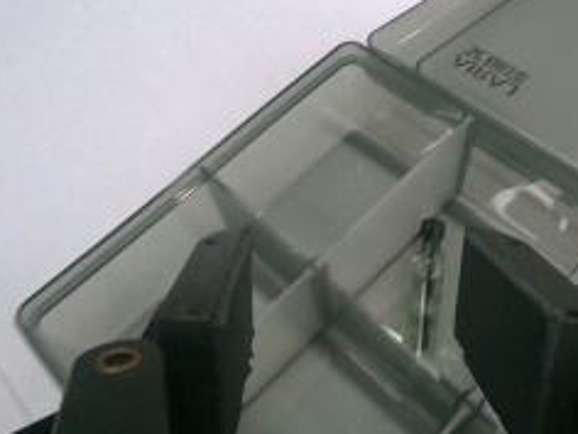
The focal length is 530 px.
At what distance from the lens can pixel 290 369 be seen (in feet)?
0.53

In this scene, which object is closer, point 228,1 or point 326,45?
point 326,45

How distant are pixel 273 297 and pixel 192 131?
0.267 ft

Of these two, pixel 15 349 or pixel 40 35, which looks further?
pixel 40 35

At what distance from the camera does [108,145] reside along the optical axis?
0.22 metres

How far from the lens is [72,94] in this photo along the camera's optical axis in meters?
0.24

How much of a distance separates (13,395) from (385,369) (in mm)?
119

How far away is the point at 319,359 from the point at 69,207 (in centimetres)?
11.4

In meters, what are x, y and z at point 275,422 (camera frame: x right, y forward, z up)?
(-0.004, 0.153, -0.060)

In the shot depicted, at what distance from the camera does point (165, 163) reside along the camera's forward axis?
21.0 cm

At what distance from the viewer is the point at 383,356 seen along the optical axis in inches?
6.01

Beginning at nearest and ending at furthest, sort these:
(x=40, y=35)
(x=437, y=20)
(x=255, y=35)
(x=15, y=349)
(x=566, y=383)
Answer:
(x=566, y=383) → (x=15, y=349) → (x=437, y=20) → (x=255, y=35) → (x=40, y=35)

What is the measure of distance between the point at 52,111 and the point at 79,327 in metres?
0.12

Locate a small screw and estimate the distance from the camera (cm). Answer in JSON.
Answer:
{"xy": [427, 273], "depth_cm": 16.8}

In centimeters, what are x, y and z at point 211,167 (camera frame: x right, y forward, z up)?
(-2.2, 15.8, 1.4)

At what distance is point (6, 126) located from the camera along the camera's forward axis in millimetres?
233

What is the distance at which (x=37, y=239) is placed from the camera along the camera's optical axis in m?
0.20

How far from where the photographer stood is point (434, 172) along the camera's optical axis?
153 mm
